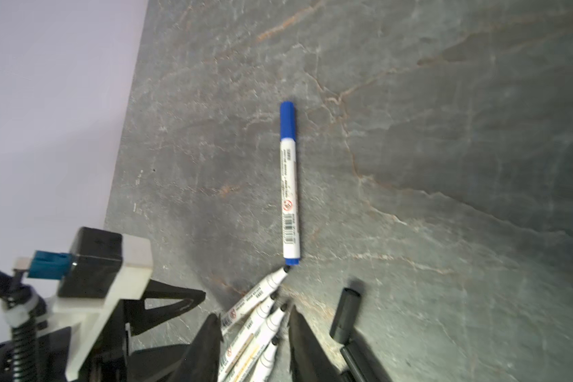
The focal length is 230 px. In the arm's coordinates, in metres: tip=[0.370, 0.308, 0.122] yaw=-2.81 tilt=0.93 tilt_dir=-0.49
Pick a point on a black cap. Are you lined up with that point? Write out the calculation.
Black cap: pixel (346, 314)
Spot straight below the gripper: (346, 283)
Gap right in the image ~ 0.001 m
Gap up in the image ~ -0.017 m
Image right, in the arm's axes = (cos(yaw), sin(yaw)) = (cos(-2.81), sin(-2.81)) = (-0.946, -0.326)
Image up, in the arm's axes = (-sin(yaw), cos(yaw)) = (0.326, -0.946)
Move = gap right * image right + gap up * image up = 0.001 * (-0.946, -0.326) + (-0.017) * (0.326, -0.946) = (-0.006, 0.016) m
Target = tip + move = (0.370, 0.308) + (-0.006, 0.016) = (0.364, 0.324) m
Length of the move = sqrt((-0.006)**2 + 0.016**2) = 0.017 m
Lined up (within 0.02 m)? 0.017 < 0.02, so yes
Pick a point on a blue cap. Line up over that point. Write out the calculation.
Blue cap: pixel (288, 110)
Spot straight below the gripper: (346, 283)
Gap right in the image ~ -0.039 m
Gap up in the image ~ 0.140 m
Image right, in the arm's axes = (cos(yaw), sin(yaw)) = (cos(-2.81), sin(-2.81)) = (-0.946, -0.326)
Image up, in the arm's axes = (-sin(yaw), cos(yaw)) = (0.326, -0.946)
Move = gap right * image right + gap up * image up = -0.039 * (-0.946, -0.326) + 0.140 * (0.326, -0.946) = (0.083, -0.120) m
Target = tip + move = (0.370, 0.308) + (0.083, -0.120) = (0.453, 0.188) m
Length of the move = sqrt(0.083**2 + (-0.120)**2) = 0.146 m
Lined up before moving (within 0.02 m)? 0.146 >= 0.02, so no
